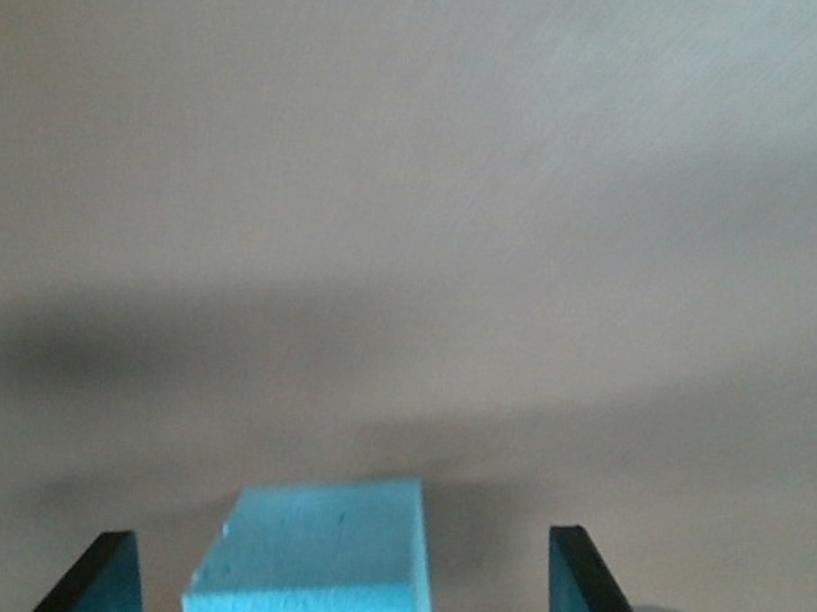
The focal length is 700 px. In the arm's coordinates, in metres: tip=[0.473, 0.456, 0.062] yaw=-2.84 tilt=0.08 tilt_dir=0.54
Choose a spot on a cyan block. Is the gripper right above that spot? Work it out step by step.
Cyan block: at (314, 607)
Spot straight below the gripper: (373, 443)
Gap right in the picture ≈ -0.009 m
Gap up in the picture ≈ -0.017 m
Picture right, in the arm's axes = (cos(yaw), sin(yaw)) = (cos(-2.84), sin(-2.84)) = (-0.955, -0.297)
Picture up, in the arm's axes = (-sin(yaw), cos(yaw)) = (0.297, -0.955)
Move = gap right × picture right + gap up × picture up = -0.009 × (-0.955, -0.297) + (-0.017) × (0.297, -0.955) = (0.004, 0.019) m
New position = tip + move = (0.473, 0.456) + (0.004, 0.019) = (0.477, 0.475) m
Distance to move = √(0.004² + 0.019²) = 0.019 m
Lined up (within 0.02 m)? 0.019 < 0.02, so yes
